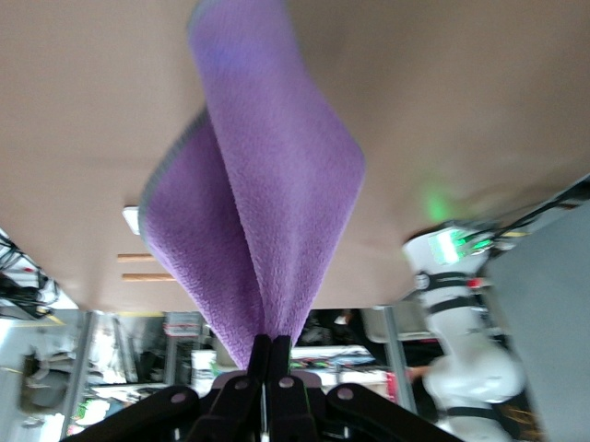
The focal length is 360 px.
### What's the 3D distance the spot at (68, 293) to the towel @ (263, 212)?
~1.144 meters

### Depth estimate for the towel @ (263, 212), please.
0.184 meters.

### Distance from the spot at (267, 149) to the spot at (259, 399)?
Just about 0.131 meters.

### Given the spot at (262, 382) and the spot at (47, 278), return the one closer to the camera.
It's the spot at (262, 382).

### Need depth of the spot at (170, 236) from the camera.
The depth is 0.188 meters.

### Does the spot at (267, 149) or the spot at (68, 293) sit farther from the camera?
The spot at (68, 293) is deeper.

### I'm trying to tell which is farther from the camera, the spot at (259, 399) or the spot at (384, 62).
The spot at (384, 62) is farther.

